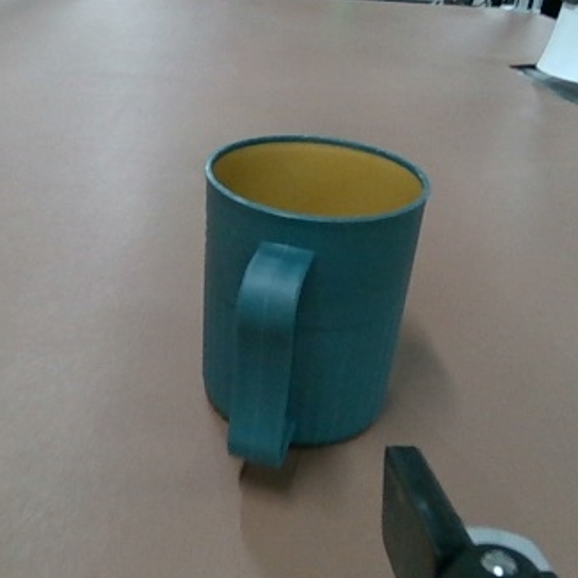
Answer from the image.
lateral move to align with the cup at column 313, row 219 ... Right: 3.7 centimetres
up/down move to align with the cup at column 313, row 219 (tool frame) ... Up: 5.1 centimetres
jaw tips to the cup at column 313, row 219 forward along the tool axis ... 4.8 centimetres
